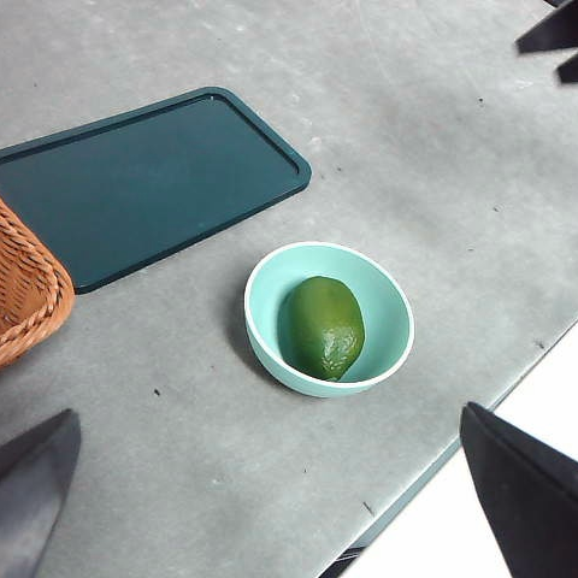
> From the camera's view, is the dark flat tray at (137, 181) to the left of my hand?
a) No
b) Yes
b
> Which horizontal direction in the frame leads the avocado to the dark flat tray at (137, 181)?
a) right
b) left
b
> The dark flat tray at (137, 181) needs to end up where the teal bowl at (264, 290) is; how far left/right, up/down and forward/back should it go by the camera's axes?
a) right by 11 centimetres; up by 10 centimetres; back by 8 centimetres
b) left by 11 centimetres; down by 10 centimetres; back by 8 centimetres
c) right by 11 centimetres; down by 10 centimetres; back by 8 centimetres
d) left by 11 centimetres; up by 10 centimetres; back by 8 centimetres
c
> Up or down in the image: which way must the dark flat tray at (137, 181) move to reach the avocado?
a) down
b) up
a
